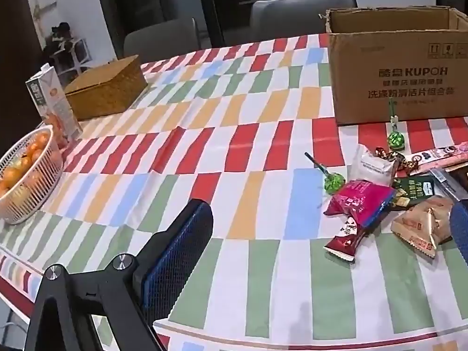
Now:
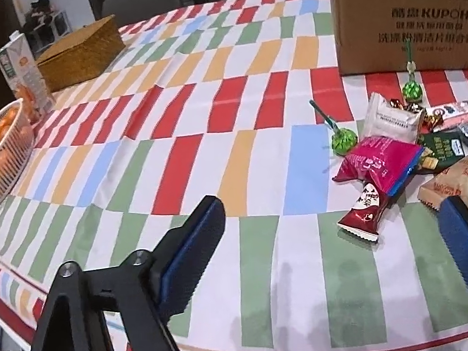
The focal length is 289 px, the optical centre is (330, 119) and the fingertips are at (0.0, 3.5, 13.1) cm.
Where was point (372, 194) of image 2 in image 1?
[351, 225]
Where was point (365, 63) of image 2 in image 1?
[357, 115]
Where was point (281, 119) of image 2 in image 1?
[285, 163]
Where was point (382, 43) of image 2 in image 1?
[371, 98]
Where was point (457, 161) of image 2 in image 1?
[423, 201]
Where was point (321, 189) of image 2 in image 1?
[314, 220]
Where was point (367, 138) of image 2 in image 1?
[351, 182]
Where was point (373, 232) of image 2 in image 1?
[351, 254]
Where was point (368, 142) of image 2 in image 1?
[351, 185]
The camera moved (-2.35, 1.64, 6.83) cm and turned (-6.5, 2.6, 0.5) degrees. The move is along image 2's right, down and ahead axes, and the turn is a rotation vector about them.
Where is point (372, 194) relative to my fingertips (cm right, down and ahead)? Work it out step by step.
Same point in image 1: (351, 225)
Lens distortion: small
With the camera's turn undone = (351, 225) rotated by (6.5, -2.6, -0.5) degrees = (338, 189)
Parallax in x = 338 - 372 = -34 px
Pixels from centre = 338 - 330 = 8 px
Depth = (focal length × move right - pixels from centre × move ahead) / parallax = (289 × (-2.35) - 8 × 6.83) / (-34) = (-679.15 - 54.64) / (-34) = -733.79 / (-34) = 21.6 cm
Right of the camera = (x - centre x) × depth / focal length = (372 - 330) × 21.6 / 289 = 3.1 cm
Down from the camera = (y - centre y) × depth / focal length = (194 - 119) × 21.6 / 289 = 5.6 cm
From the fingertips = (right, down, depth) - fingertips = (3.1, 5.6, 21.6) - (0.0, 3.5, 13.1) = (3.1, 2.1, 8.5) cm
Between the fingers? no
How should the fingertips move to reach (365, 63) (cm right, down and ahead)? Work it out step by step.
Same point in image 1: (357, 115)
Lens distortion: small
With the camera's turn undone = (357, 115) rotated by (6.5, -2.6, -0.5) degrees = (344, 82)
Parallax in x = 344 - 365 = -21 px
Pixels from centre = 344 - 330 = 14 px
Depth = (focal length × move right - pixels from centre × move ahead) / parallax = (289 × (-2.35) - 14 × 6.83) / (-21) = (-679.15 - 95.62) / (-21) = -774.77 / (-21) = 36.9 cm
Right of the camera ≈ 4.5 cm
Down from the camera ≈ -7.4 cm
From the fingertips = (right, down, depth) - fingertips = (4.5, -7.4, 36.9) - (0.0, 3.5, 13.1) = (4.5, -10.9, 23.8) cm
Between the fingers? no
